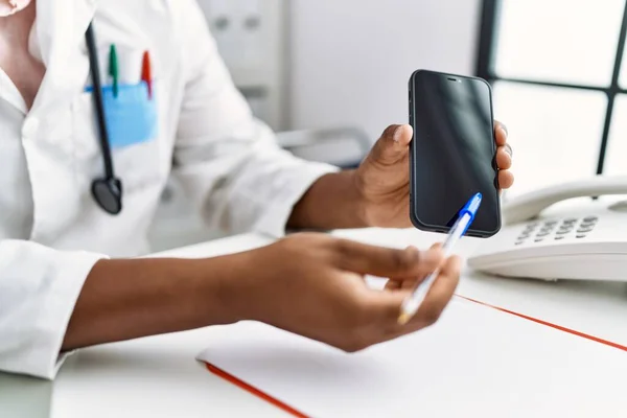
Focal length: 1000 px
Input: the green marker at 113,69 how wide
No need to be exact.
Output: It's about 1cm across.
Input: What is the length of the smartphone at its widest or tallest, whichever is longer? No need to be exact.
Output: My estimate is 16cm.
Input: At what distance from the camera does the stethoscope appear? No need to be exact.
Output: Roughly 118cm.
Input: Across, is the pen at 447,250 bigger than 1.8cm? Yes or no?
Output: No
